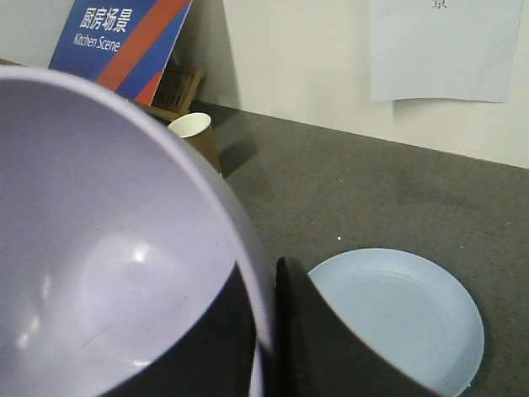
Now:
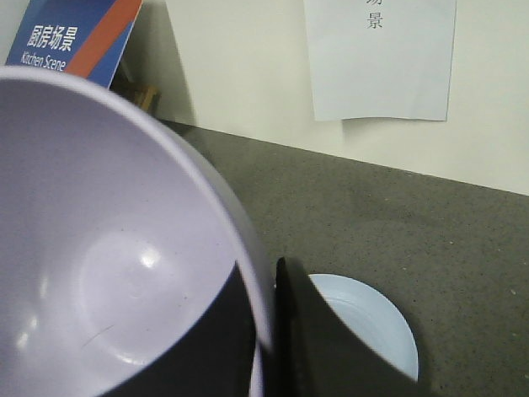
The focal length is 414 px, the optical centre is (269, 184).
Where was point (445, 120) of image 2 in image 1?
[505, 101]
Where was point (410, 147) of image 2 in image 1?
[465, 131]
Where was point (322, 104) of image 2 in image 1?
[378, 86]
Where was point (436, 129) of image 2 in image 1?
[494, 112]
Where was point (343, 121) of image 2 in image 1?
[395, 103]
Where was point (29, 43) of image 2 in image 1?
[81, 25]
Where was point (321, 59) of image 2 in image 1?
[381, 39]
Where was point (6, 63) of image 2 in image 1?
[58, 44]
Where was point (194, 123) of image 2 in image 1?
[239, 107]
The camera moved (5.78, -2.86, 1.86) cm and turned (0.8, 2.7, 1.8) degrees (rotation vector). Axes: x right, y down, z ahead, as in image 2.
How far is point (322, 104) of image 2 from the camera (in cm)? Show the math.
Match in image 1: (378, 86)
Lens distortion: small
Without the rotation = (378, 86) rotated by (-0.8, -2.7, -1.8) degrees = (354, 90)
Disparity in x = 354 - 322 = 32 px
Pixels from centre = 354 - 269 = 85 px
Depth = (focal length × move right - pixels from centre × move ahead) / disparity = (414 × 5.78 - 85 × 1.86) / 32 = (2392.92 - 158.1) / 32 = 2234.82 / 32 = 69.8 cm
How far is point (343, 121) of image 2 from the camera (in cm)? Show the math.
Match in image 1: (395, 103)
Lens distortion: small
Without the rotation = (395, 103) rotated by (-0.8, -2.7, -1.8) degrees = (371, 106)
Disparity in x = 371 - 343 = 28 px
Pixels from centre = 371 - 269 = 102 px
Depth = (focal length × move right - pixels from centre × move ahead) / disparity = (414 × 5.78 - 102 × 1.86) / 28 = (2392.92 - 189.72) / 28 = 2203.2 / 28 = 78.7 cm
